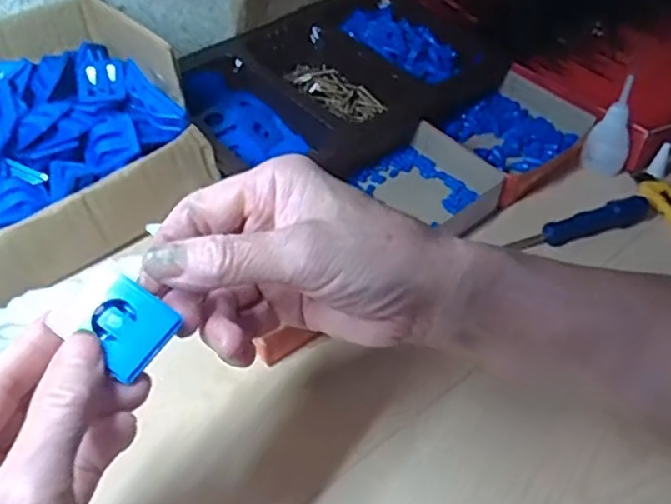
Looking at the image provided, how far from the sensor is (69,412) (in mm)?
239

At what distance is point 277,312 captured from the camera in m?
0.33

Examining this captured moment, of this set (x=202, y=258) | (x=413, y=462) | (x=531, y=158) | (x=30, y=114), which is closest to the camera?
(x=202, y=258)

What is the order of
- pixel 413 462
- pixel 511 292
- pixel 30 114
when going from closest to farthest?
1. pixel 511 292
2. pixel 413 462
3. pixel 30 114

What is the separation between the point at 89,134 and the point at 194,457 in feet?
0.80

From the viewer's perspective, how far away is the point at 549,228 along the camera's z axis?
0.52 m

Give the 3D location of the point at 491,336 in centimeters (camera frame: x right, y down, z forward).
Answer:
(7.3, 3.9, 31.1)

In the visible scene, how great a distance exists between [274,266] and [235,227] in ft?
0.16

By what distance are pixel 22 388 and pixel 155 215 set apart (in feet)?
0.89

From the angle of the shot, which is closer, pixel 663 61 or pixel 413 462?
pixel 413 462

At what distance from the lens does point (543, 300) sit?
1.016 feet

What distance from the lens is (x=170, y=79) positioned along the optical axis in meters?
0.49

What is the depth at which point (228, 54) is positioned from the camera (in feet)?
2.02

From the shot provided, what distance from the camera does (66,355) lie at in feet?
0.85

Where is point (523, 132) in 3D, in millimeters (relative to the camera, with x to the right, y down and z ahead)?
(169, -108, 597)

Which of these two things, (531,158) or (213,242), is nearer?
(213,242)

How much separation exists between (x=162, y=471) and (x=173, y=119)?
0.813 ft

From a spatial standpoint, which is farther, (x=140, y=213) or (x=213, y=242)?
(x=140, y=213)

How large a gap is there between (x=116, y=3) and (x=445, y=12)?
1.190 ft

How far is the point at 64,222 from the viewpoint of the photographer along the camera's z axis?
18.42 inches

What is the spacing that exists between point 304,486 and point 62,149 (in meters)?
0.29

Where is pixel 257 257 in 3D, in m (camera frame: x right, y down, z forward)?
(-0.032, 0.002, 0.272)

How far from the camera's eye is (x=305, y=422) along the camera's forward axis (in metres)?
0.41
